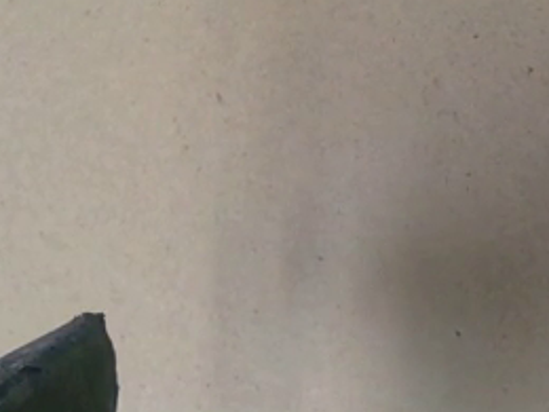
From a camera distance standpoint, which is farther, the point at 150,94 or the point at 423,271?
the point at 150,94

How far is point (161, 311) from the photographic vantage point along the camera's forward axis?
20.4 cm

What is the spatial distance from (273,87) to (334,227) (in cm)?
3.0

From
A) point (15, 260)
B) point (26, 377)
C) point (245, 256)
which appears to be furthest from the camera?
point (15, 260)

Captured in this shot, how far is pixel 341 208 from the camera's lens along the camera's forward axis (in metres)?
0.17

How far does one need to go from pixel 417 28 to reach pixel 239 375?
0.08 meters

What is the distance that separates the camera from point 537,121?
0.490 feet

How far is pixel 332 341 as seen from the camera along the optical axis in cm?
17.7

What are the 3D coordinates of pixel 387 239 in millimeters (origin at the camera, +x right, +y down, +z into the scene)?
(21, 6, 168)

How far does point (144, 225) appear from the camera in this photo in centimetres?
20.6

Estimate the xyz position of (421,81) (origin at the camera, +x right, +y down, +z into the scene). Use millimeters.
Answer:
(27, -22, 162)

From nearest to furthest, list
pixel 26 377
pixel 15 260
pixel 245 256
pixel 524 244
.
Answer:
pixel 26 377 < pixel 524 244 < pixel 245 256 < pixel 15 260

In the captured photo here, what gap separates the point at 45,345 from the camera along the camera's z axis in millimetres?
130

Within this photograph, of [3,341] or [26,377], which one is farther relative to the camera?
[3,341]

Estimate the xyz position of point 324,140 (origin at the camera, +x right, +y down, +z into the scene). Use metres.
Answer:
(0.010, -0.012, 0.175)

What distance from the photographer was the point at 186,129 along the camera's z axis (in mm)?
196

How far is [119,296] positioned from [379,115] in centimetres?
7.8

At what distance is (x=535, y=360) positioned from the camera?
0.496ft

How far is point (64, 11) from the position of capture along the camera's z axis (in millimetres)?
217

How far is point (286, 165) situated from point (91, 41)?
0.199 feet

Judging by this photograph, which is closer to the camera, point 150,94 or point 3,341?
point 150,94

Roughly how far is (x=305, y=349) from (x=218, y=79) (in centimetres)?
5.8

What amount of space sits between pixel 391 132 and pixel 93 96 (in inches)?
3.06
